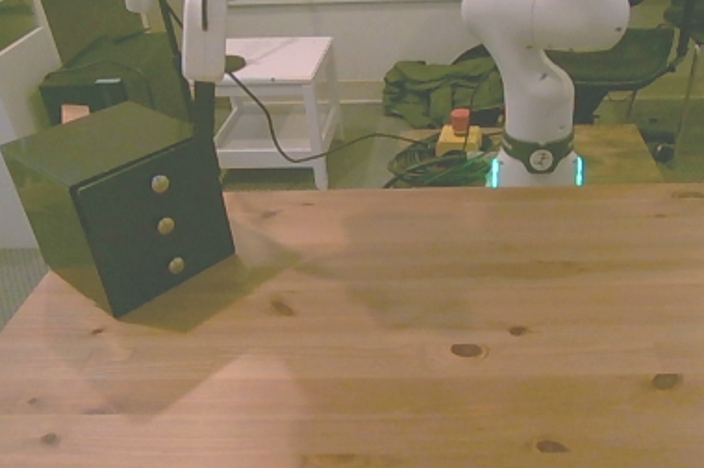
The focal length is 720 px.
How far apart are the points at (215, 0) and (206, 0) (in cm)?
1.5
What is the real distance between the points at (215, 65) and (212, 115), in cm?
11.9
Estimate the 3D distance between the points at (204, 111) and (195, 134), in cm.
2.9
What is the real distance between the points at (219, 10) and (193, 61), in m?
0.050
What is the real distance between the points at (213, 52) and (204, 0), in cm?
4.5
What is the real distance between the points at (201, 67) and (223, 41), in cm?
3.0
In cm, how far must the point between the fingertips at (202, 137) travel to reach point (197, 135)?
1.1
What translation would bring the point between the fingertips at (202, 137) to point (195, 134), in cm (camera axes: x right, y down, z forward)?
-0.4, -0.2, -1.3
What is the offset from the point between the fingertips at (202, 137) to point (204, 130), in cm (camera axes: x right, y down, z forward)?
0.6, -0.6, -1.3
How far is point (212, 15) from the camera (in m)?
0.619
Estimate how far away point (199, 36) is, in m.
0.621
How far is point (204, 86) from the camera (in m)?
0.723
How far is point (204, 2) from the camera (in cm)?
60.4
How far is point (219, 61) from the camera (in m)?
0.635
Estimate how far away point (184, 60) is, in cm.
62.7
